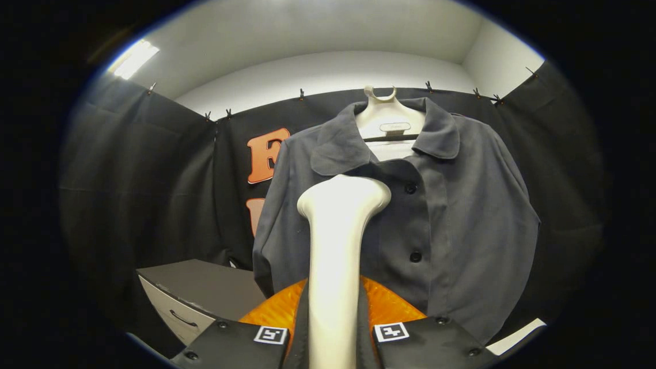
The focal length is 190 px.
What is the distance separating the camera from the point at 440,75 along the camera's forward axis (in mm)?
1293

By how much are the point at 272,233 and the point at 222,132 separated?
118.6cm

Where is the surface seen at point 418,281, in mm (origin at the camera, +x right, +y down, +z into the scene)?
(109, 133, 174)

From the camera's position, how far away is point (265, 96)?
1.484 m

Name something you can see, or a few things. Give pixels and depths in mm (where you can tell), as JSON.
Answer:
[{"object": "garment steamer", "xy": [336, 274], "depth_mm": 101}, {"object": "pale hanger", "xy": [386, 115]}]

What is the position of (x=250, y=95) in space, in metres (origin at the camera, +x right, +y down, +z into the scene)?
(-0.769, -1.021, 1.519)

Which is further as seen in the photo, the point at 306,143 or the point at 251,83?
the point at 251,83

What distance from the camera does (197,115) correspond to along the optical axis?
0.871 metres

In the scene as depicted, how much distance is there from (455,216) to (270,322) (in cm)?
23.5

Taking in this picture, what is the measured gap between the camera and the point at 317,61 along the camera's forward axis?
1.522 meters

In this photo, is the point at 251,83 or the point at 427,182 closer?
the point at 427,182

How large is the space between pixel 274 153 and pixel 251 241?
60.9cm

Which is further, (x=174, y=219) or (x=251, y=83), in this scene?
(x=251, y=83)

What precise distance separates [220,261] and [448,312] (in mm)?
1241

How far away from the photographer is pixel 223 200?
1.024 m

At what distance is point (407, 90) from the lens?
86.3 centimetres

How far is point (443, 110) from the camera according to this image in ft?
0.778

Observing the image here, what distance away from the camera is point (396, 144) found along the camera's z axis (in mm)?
251
